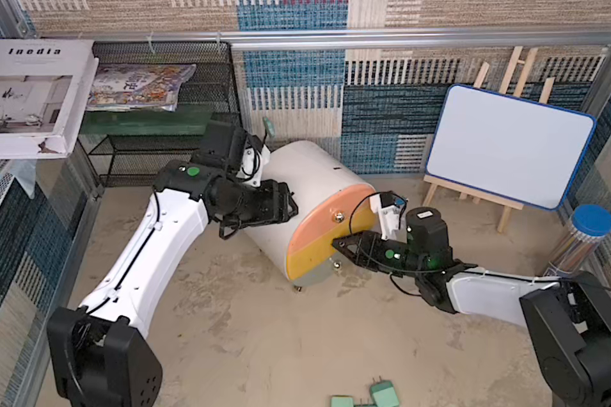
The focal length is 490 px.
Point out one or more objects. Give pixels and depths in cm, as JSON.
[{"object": "green plug cube one", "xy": [382, 393], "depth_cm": 87.2}, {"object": "black wire shelf rack", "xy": [121, 148], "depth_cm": 116.9}, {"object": "grey bottom drawer", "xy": [321, 271], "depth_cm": 93.4}, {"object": "white magazine book", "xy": [26, 99], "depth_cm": 76.4}, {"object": "white board on easel", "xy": [519, 150], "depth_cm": 99.4}, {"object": "colourful snack bag", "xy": [113, 87], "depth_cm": 85.7}]
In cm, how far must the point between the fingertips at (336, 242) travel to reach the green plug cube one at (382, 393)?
28.9
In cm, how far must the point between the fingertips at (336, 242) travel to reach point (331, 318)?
16.6
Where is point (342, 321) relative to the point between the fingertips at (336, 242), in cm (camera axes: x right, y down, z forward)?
1.5, 16.3, 5.2
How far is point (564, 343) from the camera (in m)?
0.521
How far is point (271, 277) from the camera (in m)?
1.048
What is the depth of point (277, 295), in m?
1.022
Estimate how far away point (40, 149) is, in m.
0.733
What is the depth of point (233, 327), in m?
0.985
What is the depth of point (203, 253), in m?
1.085
